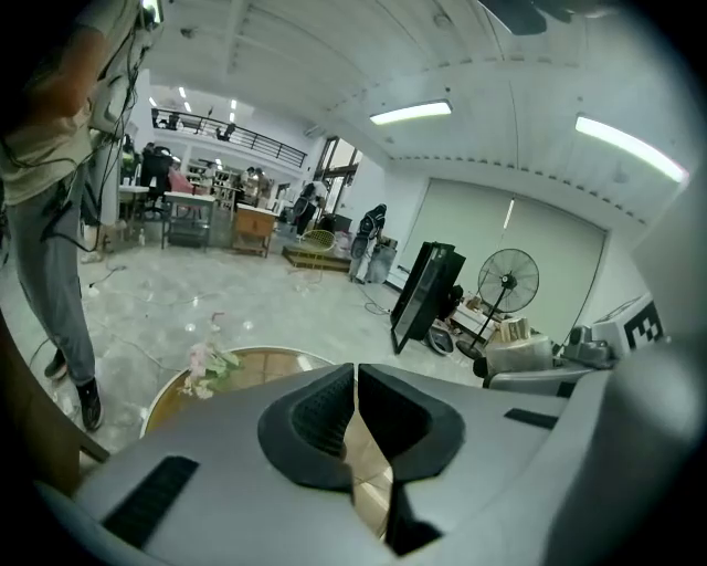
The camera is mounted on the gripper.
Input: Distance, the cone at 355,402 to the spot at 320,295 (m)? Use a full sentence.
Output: I can't tell, because I don't see any cone.
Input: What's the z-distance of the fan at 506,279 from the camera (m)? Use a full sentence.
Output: Seen from the camera, the fan at 506,279 lies at a depth of 1.61 metres.
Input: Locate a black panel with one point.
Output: 426,292
